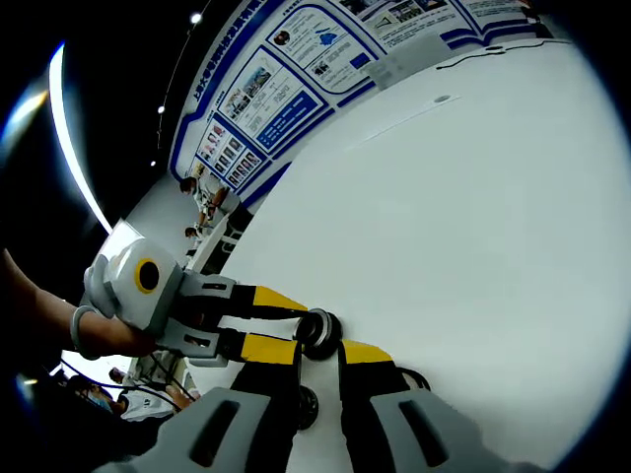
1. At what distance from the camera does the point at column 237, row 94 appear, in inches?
76.6 inches
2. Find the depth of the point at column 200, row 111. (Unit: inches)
88.5 inches
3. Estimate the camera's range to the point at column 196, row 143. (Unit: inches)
109.3 inches
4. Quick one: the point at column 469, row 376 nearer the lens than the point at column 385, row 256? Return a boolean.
true
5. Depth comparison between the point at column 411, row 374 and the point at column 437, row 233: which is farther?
the point at column 437, row 233
